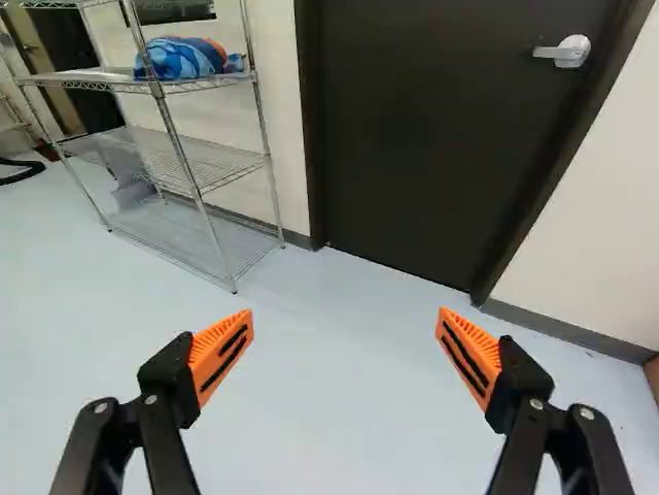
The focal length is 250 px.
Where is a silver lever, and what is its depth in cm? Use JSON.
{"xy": [570, 54], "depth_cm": 62.7}
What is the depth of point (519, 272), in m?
1.01
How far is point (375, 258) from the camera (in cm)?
141.0
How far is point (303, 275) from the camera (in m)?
1.29
